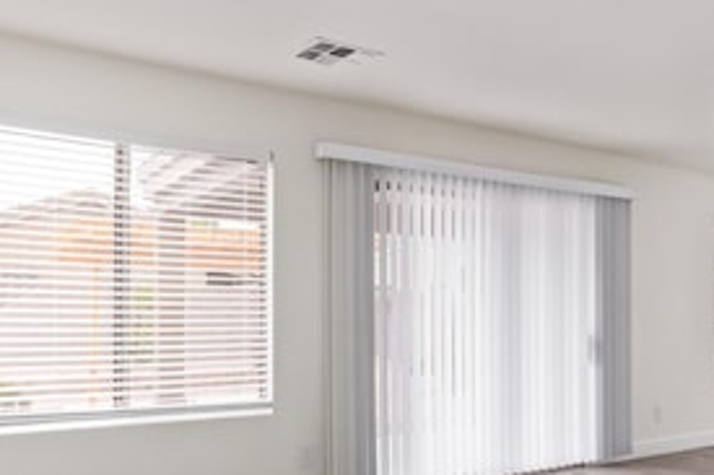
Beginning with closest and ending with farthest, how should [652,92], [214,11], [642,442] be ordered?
[214,11]
[652,92]
[642,442]

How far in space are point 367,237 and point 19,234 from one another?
1.91m

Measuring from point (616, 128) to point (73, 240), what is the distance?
369 centimetres

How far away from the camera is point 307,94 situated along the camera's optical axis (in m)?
5.29

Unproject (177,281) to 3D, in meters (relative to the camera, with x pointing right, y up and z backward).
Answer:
(-0.99, -0.28, -4.87)

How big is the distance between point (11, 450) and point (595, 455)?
164 inches

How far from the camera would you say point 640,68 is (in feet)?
14.2

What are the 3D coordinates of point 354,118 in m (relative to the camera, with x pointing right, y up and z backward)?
(0.03, 0.78, -5.43)

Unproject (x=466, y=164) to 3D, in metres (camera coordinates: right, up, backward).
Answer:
(0.81, 0.52, -5.69)

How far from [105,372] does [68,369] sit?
0.58 feet

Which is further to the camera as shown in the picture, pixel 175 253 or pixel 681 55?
pixel 175 253

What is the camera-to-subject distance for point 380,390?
5245 millimetres

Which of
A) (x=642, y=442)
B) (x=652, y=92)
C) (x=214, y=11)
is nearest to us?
(x=214, y=11)

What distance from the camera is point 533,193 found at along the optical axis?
606 cm

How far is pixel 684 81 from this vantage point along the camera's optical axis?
450cm

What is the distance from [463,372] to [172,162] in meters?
2.34

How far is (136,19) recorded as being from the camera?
4191 millimetres

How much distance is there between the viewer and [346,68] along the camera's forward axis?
186 inches

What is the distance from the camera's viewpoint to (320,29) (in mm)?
4129

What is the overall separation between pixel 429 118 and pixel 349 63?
46.4 inches

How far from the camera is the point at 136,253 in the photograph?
478 cm

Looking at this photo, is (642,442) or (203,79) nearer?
(203,79)
